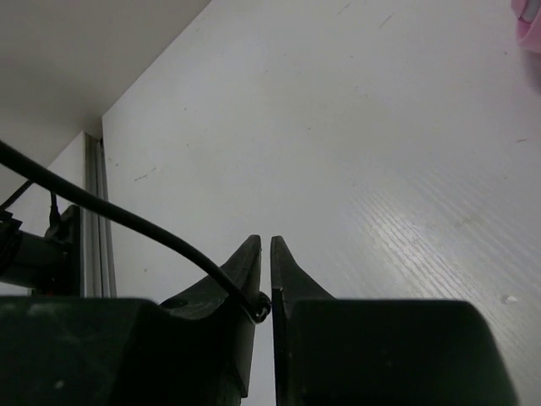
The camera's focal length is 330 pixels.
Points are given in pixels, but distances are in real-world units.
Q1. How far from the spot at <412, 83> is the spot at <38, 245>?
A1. About 44.0 cm.

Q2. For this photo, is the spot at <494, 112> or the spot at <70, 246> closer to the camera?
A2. The spot at <494, 112> is nearer.

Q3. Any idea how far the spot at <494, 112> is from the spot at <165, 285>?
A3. 29.7 cm

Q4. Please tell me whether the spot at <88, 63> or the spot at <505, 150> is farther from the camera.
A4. Farther: the spot at <88, 63>

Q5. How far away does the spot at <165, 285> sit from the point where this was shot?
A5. 31.0 cm.

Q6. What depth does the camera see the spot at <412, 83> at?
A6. Roughly 25.4 cm from the viewpoint.

